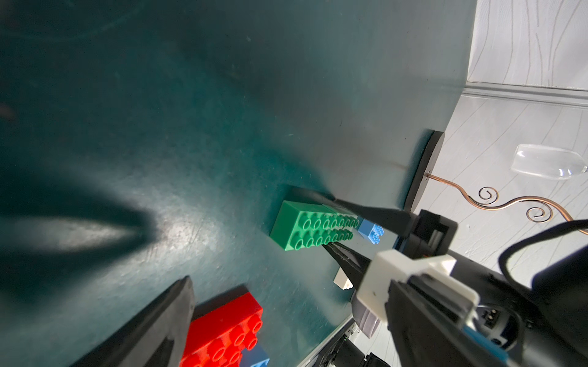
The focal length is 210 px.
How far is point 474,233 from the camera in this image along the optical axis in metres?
0.615

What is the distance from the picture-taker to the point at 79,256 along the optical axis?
80mm

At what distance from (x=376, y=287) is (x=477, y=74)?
784mm

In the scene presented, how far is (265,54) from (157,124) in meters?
0.062

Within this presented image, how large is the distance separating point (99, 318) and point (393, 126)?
0.324 meters

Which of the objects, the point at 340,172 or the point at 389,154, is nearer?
the point at 340,172

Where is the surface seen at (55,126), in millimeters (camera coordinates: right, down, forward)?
(-74, -16, 64)

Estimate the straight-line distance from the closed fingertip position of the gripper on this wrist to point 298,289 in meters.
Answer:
0.162

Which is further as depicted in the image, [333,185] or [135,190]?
[333,185]

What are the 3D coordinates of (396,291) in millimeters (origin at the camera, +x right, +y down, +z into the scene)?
(46, 46, 89)

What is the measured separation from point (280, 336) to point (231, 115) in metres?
0.256

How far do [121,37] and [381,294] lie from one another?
0.172m

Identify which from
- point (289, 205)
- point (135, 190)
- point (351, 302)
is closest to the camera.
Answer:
point (135, 190)

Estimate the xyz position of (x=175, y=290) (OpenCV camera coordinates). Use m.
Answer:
(-0.051, 0.046, 0.090)

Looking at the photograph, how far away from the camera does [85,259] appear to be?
0.269 feet

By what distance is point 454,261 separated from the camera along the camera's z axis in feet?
0.551

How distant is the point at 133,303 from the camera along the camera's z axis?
10.3 centimetres

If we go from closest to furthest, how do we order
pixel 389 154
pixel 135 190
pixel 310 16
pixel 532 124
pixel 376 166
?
1. pixel 135 190
2. pixel 310 16
3. pixel 376 166
4. pixel 389 154
5. pixel 532 124

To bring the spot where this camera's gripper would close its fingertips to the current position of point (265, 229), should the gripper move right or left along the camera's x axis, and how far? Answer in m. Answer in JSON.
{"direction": "left", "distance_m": 0.021}

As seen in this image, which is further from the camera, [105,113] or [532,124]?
[532,124]

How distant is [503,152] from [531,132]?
7.7 cm

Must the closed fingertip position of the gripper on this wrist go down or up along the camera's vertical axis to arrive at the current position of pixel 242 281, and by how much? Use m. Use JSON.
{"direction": "down", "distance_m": 0.024}

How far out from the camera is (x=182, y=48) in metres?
0.081

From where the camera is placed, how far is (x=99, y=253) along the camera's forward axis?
85 mm

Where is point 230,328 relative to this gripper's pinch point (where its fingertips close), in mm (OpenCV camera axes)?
(-41, 44, 43)

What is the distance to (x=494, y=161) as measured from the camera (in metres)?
0.615

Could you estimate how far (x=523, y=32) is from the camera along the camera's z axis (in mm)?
458
